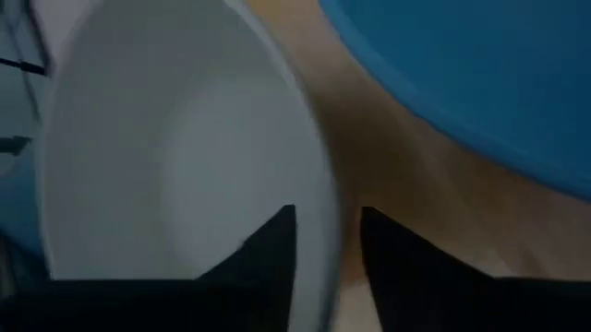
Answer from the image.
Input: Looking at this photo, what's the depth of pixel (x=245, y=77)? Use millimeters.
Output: 151
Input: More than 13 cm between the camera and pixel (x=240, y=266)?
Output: No
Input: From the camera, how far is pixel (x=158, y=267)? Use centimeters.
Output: 17.5
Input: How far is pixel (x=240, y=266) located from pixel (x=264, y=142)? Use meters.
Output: 0.098
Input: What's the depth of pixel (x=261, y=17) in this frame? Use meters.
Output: 0.157
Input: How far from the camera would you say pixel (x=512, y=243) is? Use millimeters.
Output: 102
